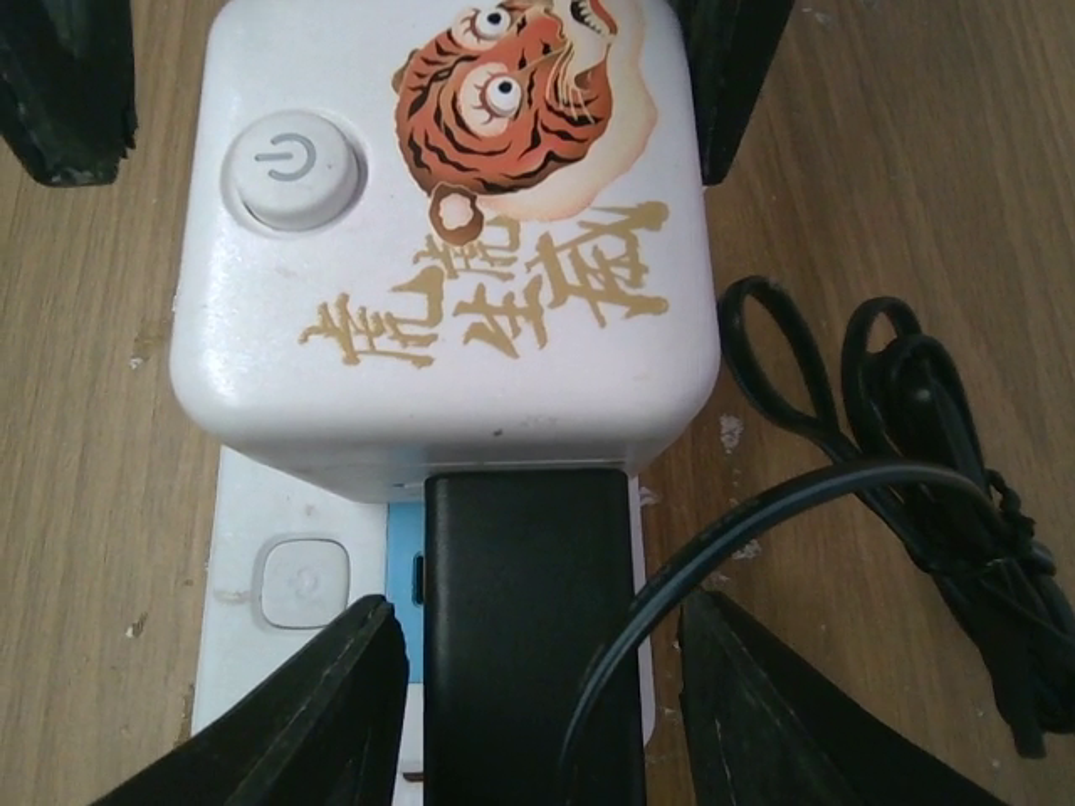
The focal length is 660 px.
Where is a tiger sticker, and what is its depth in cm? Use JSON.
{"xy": [524, 104], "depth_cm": 7.1}
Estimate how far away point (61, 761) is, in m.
0.133
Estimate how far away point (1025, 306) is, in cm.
16.2
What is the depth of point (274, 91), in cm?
7.1
